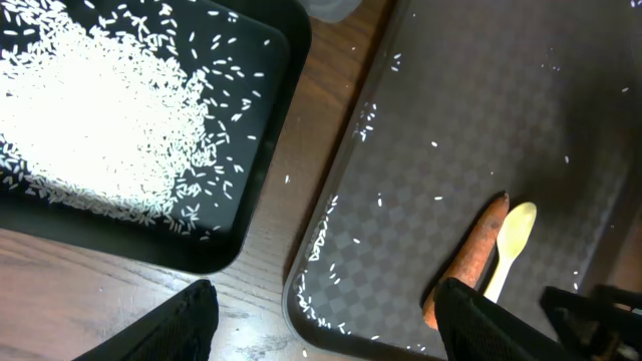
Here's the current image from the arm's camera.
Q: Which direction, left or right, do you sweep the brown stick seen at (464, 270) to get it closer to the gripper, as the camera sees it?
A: left
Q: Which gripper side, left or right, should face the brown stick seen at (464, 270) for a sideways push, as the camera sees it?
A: right
